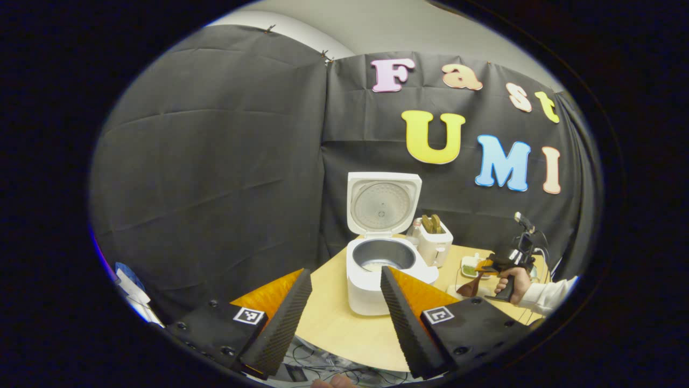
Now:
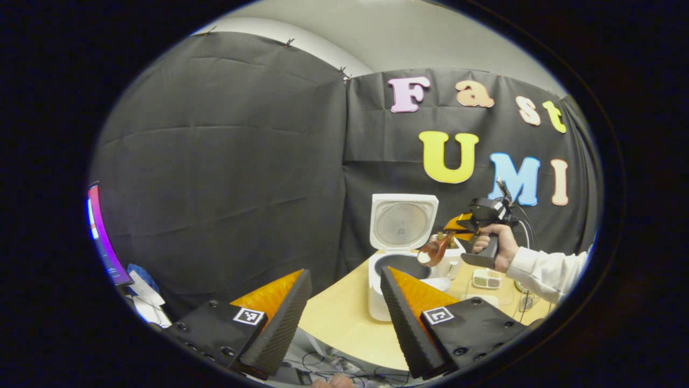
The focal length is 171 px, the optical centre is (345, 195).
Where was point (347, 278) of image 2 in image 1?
[326, 266]
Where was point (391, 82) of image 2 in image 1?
[373, 63]
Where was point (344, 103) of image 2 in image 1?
[324, 84]
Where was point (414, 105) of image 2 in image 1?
[397, 85]
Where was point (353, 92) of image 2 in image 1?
[334, 73]
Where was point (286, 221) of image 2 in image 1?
[261, 206]
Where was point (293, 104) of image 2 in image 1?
[268, 84]
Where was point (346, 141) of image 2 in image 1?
[325, 121]
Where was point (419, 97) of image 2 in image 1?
[402, 77]
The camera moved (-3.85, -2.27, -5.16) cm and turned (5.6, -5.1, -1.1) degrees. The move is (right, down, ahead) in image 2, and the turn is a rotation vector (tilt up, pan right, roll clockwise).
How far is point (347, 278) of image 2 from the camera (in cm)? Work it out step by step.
In image 1: (326, 266)
Lens distortion: too large to triangulate
Depth by eye ≈ 69.8 cm
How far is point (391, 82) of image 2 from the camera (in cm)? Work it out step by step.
In image 1: (373, 63)
Lens distortion: too large to triangulate
Depth by eye ≈ 96.3 cm
